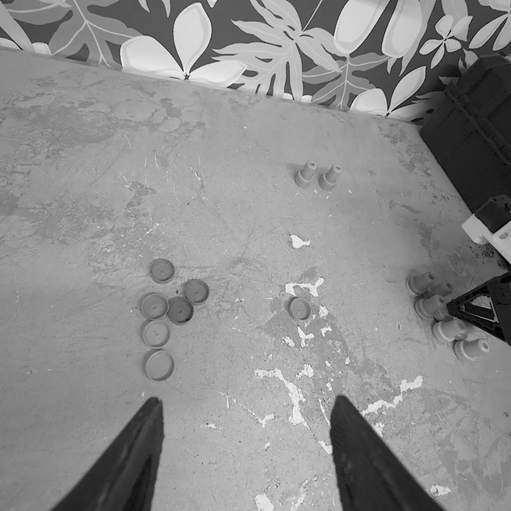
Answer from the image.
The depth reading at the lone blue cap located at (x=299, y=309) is 35cm.
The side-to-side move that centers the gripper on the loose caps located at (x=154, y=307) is 10cm to the left.
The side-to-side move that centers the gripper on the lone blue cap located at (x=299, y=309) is 6cm to the right.
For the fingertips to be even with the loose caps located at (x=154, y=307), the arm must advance 18cm.
